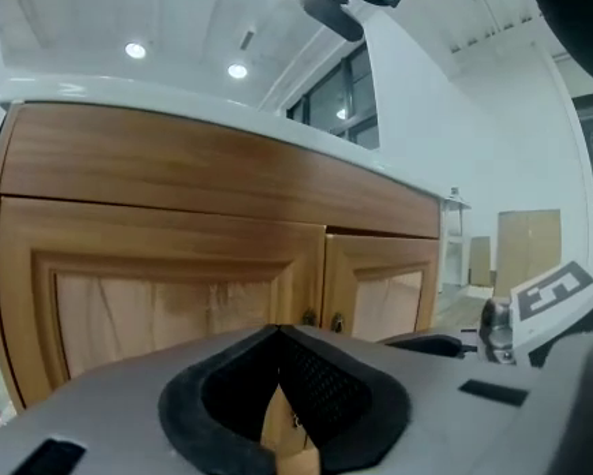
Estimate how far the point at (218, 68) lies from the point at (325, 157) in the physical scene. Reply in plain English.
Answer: It comes to 593.5 cm.
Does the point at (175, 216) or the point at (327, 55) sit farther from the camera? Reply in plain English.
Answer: The point at (327, 55), by depth.
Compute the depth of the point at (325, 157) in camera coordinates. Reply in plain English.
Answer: I'd say 19.8 cm.
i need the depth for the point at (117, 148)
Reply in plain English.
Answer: The depth is 10.3 cm.
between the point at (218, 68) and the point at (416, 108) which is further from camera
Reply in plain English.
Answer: My answer is the point at (218, 68).
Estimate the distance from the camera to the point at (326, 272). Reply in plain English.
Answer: The camera is 19.9 cm from the point at (326, 272).
